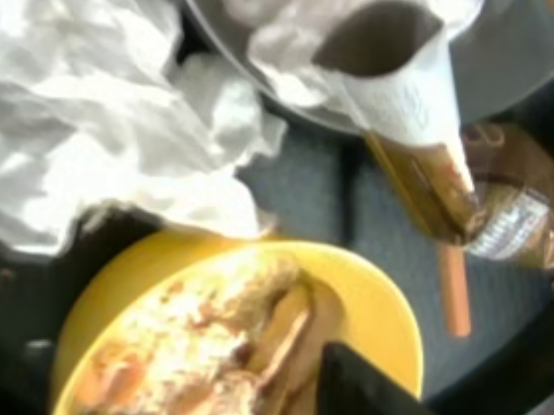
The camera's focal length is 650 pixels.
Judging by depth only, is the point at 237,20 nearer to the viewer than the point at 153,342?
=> yes
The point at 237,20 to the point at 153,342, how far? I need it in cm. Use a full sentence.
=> The point at 237,20 and the point at 153,342 are 10.5 cm apart.
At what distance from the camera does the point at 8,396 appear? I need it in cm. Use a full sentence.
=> Looking through the camera, the point at 8,396 is about 20.5 cm away.
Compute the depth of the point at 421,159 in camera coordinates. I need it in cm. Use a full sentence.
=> The distance from the camera to the point at 421,159 is 16.3 cm.
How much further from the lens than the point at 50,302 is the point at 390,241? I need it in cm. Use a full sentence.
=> The distance from the camera to the point at 390,241 minus the distance to the point at 50,302 comes out to 6.2 cm.
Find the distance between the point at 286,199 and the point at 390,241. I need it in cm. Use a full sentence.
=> Measured point to point, the point at 286,199 and the point at 390,241 are 5.1 cm apart.
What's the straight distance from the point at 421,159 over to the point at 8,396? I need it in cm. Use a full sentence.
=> Taking depth into account, the point at 421,159 and the point at 8,396 are 14.8 cm apart.
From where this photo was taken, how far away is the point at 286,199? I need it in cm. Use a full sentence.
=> The estimated depth of the point at 286,199 from the camera is 23.4 cm.
